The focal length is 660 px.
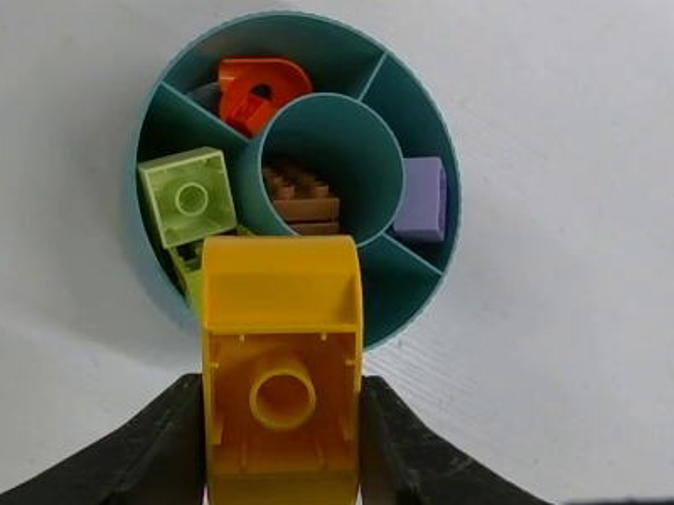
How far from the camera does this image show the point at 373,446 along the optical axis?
0.105 m

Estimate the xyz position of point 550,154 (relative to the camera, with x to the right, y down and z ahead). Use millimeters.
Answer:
(144, -66, 461)

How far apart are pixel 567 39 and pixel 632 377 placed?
24.2 cm

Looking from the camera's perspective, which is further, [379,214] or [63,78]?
[63,78]

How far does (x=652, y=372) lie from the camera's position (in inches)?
18.77

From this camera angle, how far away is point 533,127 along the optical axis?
45.8 centimetres

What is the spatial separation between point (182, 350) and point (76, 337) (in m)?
0.054

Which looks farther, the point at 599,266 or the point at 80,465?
the point at 599,266

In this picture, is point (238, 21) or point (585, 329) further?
point (585, 329)

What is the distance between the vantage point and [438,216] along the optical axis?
0.945 feet

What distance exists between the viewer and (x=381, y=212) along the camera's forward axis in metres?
0.275

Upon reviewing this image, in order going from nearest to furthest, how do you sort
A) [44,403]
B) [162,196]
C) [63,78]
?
[162,196]
[44,403]
[63,78]

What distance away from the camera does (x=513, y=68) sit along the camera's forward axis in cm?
45.6

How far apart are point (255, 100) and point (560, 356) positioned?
0.264m

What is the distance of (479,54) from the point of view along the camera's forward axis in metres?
0.446

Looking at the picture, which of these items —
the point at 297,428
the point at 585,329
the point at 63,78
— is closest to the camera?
the point at 297,428

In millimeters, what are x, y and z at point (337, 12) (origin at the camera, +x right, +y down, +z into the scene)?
(0, -142, 407)

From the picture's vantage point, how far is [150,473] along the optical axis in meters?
0.088

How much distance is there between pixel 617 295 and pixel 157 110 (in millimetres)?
348

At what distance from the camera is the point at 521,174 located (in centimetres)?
44.8

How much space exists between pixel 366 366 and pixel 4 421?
0.196 m

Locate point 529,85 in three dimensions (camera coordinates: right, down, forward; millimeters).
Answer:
(129, -111, 461)

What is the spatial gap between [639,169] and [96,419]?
1.338ft
